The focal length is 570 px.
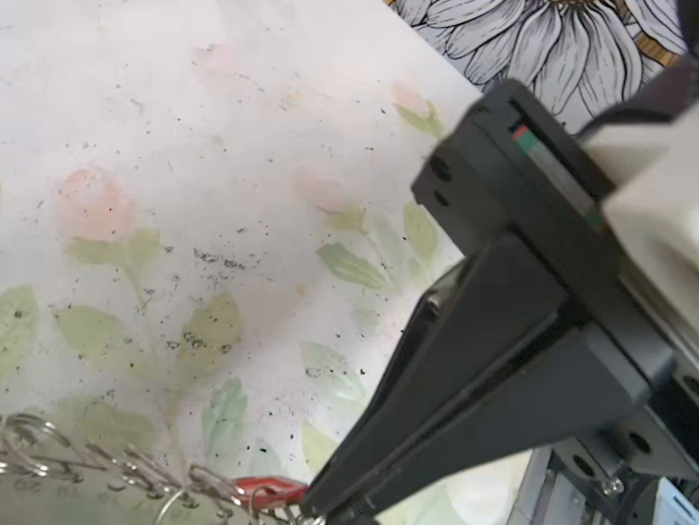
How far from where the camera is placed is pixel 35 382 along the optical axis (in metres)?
0.244

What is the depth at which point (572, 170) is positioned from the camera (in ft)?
0.465

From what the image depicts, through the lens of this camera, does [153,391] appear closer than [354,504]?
No

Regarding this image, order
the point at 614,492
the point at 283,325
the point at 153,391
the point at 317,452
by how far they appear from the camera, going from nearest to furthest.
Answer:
the point at 153,391 < the point at 317,452 < the point at 283,325 < the point at 614,492

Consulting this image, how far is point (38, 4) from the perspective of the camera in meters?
0.367

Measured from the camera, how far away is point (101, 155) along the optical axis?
1.072 feet

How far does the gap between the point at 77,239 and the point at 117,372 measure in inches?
2.89

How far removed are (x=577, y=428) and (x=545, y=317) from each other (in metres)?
0.023

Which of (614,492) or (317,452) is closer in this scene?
(317,452)

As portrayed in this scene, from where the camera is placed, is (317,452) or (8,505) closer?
(8,505)

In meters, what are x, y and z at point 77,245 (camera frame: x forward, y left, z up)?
(0.288, 0.144, 0.009)

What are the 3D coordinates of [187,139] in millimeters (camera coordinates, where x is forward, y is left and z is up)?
(371, 110, 78)

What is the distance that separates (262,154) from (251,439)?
0.635ft

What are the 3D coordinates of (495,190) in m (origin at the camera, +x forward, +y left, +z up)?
(0.137, -0.033, 0.016)

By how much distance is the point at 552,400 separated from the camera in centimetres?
13.3

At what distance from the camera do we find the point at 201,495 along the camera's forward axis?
0.140m

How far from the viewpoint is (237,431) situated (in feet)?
0.928

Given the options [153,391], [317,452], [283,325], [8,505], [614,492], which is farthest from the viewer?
[614,492]

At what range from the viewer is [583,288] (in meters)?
0.134

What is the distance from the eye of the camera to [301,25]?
1.725ft

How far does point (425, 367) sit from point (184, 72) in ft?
1.116

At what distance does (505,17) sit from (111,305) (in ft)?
1.862

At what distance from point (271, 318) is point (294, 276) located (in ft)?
0.116
